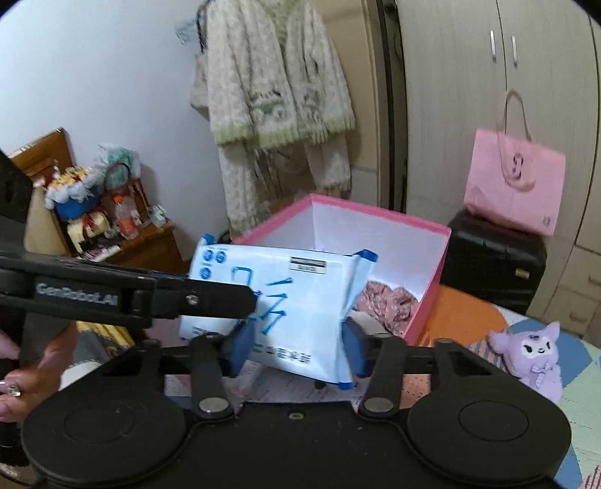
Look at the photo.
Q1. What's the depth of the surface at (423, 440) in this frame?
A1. Close to 4 centimetres.

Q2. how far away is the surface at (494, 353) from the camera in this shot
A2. About 26 centimetres from the camera.

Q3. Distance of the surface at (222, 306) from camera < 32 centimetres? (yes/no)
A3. yes

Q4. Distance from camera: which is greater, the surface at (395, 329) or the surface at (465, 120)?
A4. The more distant is the surface at (465, 120).

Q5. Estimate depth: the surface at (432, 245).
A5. Roughly 31 centimetres.

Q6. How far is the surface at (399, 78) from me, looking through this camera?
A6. I'd say 82 centimetres.

